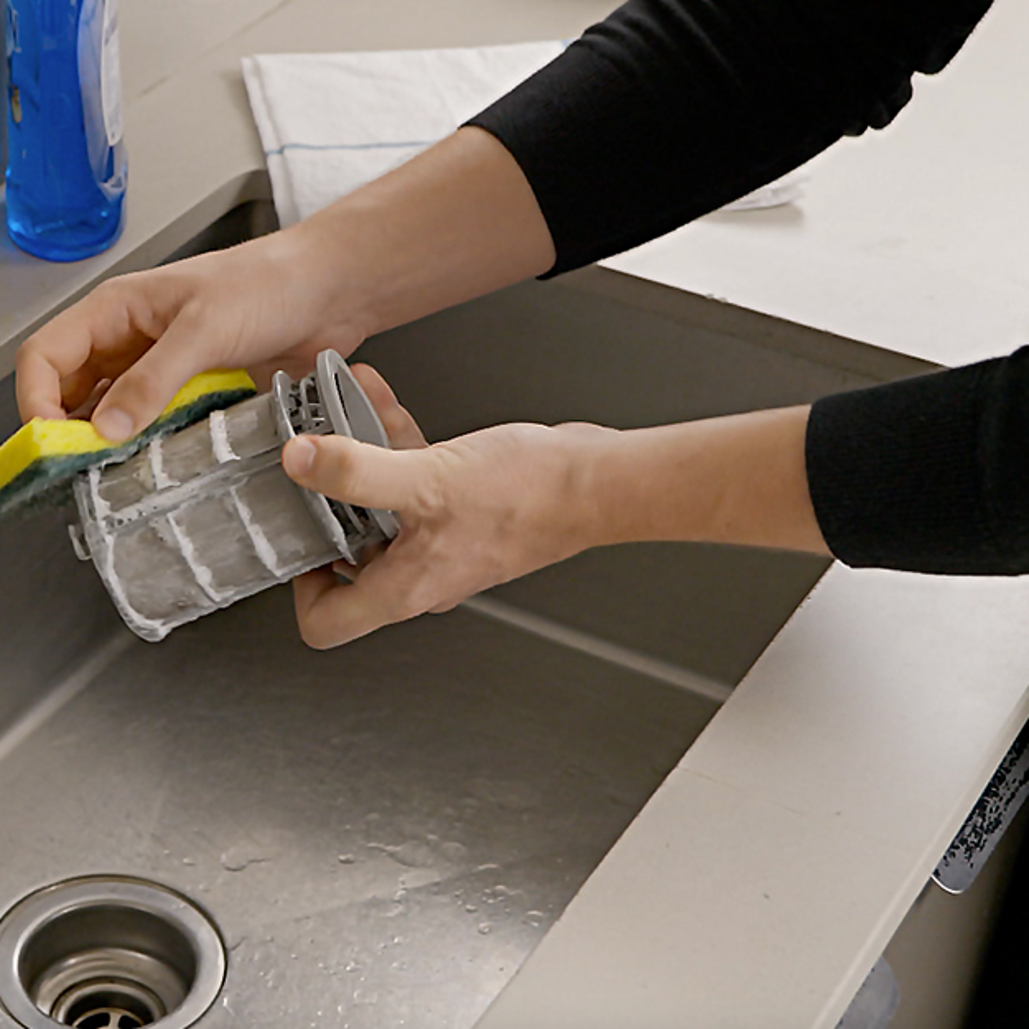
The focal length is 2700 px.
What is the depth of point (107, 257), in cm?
144.5
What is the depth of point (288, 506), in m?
1.167
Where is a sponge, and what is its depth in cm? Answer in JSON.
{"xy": [84, 446], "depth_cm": 118.8}
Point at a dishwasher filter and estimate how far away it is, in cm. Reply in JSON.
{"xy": [226, 502], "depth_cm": 116.8}
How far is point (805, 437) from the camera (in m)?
1.152
